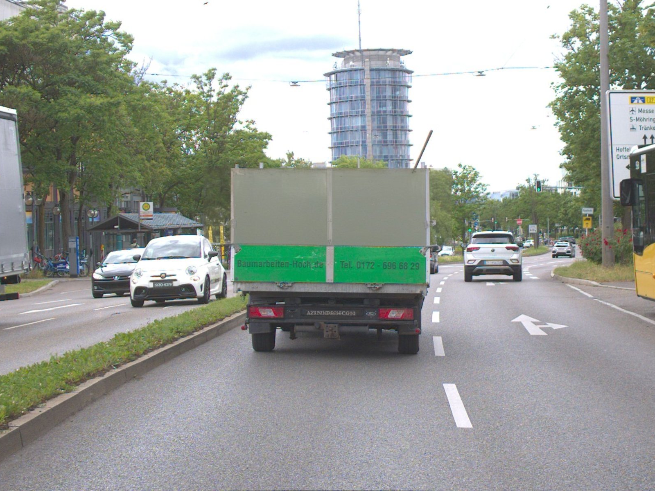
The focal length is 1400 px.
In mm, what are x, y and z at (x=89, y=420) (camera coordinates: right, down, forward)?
(-1839, 1346, 10829)

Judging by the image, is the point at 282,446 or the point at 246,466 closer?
the point at 246,466

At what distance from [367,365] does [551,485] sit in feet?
23.1

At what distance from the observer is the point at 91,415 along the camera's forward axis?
1112 centimetres

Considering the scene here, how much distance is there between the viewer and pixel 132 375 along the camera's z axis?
1303 cm

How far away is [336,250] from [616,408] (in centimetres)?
391

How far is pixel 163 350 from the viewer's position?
15.3 m

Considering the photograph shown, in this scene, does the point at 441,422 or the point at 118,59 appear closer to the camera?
the point at 441,422

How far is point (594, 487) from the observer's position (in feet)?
27.6

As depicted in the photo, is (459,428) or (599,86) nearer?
(459,428)

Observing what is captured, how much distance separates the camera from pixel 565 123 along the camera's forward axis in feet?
152

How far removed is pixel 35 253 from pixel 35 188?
50.2 inches

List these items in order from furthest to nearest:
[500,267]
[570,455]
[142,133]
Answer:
[142,133], [500,267], [570,455]

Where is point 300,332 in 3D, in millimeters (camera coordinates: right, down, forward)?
(-314, 987, 16138)

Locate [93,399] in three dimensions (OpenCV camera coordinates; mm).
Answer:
(-1892, 1243, 11353)

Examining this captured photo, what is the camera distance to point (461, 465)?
910 cm

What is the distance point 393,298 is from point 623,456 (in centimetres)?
567

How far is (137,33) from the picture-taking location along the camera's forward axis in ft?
219

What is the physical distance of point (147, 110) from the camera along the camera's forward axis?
70834 millimetres

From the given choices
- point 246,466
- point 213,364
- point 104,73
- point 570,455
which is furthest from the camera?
point 104,73

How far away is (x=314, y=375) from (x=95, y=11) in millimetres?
53875

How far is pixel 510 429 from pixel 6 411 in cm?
380

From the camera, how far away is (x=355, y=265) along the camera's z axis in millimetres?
14782
